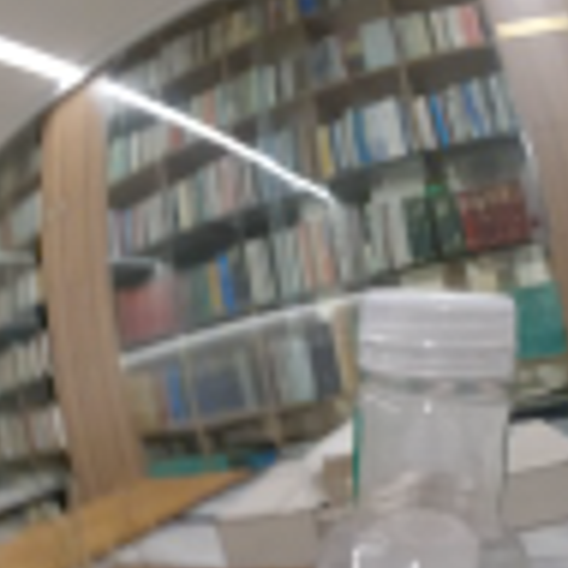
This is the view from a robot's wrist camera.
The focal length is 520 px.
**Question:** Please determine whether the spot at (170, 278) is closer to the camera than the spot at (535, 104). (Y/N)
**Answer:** N.

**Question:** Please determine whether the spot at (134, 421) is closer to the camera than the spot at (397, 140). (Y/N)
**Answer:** N.

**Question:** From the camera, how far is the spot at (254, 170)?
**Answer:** 8.5ft.

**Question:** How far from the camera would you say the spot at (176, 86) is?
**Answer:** 9.6ft.

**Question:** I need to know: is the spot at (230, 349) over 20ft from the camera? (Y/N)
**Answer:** N.

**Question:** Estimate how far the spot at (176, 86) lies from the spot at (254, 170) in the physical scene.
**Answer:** 2.8ft.

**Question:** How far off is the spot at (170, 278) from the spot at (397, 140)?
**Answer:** 4.4ft.

